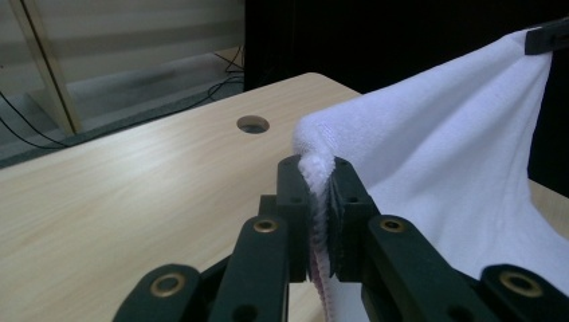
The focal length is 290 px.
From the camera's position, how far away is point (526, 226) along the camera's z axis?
29.9cm

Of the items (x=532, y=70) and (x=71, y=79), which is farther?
(x=71, y=79)

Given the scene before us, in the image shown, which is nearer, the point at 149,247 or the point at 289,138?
the point at 149,247

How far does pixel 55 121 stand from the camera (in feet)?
4.196

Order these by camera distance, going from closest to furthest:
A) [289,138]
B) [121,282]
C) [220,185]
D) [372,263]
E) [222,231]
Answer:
[372,263] → [121,282] → [222,231] → [220,185] → [289,138]

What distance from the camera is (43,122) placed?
4.198 ft

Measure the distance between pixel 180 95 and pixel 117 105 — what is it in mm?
330

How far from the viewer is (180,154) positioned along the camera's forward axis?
36.6cm

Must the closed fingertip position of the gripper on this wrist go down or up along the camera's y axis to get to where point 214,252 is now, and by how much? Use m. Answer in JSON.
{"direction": "down", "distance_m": 0.078}

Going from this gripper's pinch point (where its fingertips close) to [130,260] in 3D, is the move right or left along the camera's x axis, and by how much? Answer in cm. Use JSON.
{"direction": "left", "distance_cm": 14.4}

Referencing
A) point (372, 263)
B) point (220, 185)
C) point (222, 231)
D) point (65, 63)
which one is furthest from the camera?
point (65, 63)

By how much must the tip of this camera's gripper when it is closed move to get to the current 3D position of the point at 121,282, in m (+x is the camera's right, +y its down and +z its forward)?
(-0.144, 0.092, 0.124)

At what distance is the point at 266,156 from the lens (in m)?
0.387

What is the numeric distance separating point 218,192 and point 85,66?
1.224 m

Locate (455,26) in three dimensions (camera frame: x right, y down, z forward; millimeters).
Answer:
(480, -380, 812)

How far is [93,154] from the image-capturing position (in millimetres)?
344

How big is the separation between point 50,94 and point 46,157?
1.080m

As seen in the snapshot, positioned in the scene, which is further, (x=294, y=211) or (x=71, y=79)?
(x=71, y=79)

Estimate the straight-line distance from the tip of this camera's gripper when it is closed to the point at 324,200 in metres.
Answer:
0.020

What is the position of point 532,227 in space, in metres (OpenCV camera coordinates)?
(0.258, 0.069, 0.301)

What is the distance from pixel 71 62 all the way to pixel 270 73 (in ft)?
2.677

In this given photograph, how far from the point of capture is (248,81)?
58.17 inches

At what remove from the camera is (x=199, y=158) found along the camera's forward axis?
0.365m

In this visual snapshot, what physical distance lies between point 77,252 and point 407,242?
0.286 meters

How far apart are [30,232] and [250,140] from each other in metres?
0.252

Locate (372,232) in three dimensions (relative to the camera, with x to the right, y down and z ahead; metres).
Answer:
(0.021, 0.017, 0.068)

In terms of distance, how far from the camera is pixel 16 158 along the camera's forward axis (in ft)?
3.701
